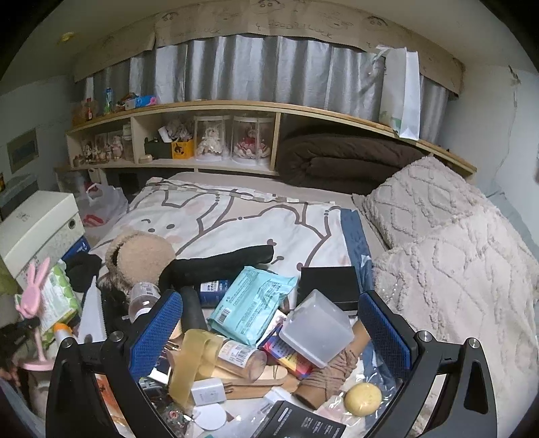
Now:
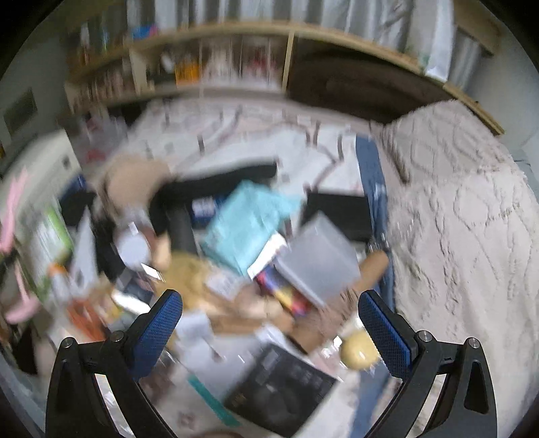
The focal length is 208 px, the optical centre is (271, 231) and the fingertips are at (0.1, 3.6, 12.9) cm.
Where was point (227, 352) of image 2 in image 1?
[242, 414]
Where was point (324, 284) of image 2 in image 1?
[324, 348]
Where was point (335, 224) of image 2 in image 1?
[327, 295]
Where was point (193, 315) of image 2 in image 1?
[208, 381]
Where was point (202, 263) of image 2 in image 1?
[213, 337]
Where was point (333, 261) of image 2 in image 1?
[329, 327]
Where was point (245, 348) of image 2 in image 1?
[258, 410]
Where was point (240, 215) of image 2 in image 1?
[244, 295]
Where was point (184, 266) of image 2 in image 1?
[197, 340]
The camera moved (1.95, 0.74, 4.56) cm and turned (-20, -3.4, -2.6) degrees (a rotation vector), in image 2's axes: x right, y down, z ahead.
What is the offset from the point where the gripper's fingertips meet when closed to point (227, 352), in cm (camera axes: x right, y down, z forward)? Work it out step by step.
Match in image 1: (242, 414)
Lens distortion: too large to triangulate
Estimated depth ≈ 24.1 cm
Right of the camera ≈ -5.9 cm
Down from the camera ≈ 16.2 cm
From the fingertips = (right, down, depth) − fingertips = (-5.9, 16.2, 24.1) − (0.1, 3.6, 12.9) = (-6.0, 12.6, 11.2) cm
Between the fingers? no
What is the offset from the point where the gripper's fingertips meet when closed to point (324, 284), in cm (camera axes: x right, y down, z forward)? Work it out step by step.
Match in image 1: (324, 348)
Lens distortion: too large to triangulate
Estimated depth ≈ 23.4 cm
Right of the camera ≈ 6.2 cm
Down from the camera ≈ 6.3 cm
From the fingertips = (right, down, depth) − fingertips = (6.2, 6.3, 23.4) − (0.1, 3.6, 12.9) = (6.1, 2.7, 10.5) cm
Between the fingers? no
